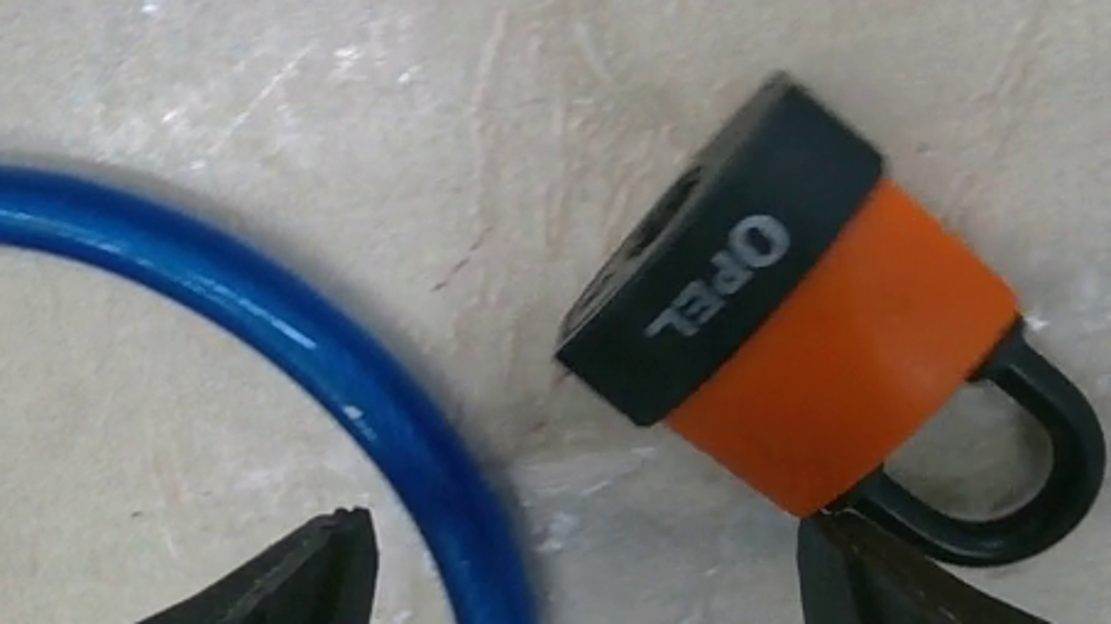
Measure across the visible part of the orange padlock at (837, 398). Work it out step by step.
Actual span ≈ 4.0 cm
Edges: (763, 491), (961, 246)
Span in pixels = √((961 - 763)² + (491 - 246)²) = 315 px
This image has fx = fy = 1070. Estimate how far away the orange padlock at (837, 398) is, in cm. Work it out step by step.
Depth = focal length · actual span / span in pixels = 1070 · 4.0 / 315 = 13.6 cm
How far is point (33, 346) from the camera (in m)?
0.171
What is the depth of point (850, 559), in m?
0.121
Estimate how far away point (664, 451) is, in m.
0.161
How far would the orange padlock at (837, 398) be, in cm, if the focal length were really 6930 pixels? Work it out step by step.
Depth = focal length · actual span / span in pixels = 6930 · 4.0 / 315 = 88.0 cm
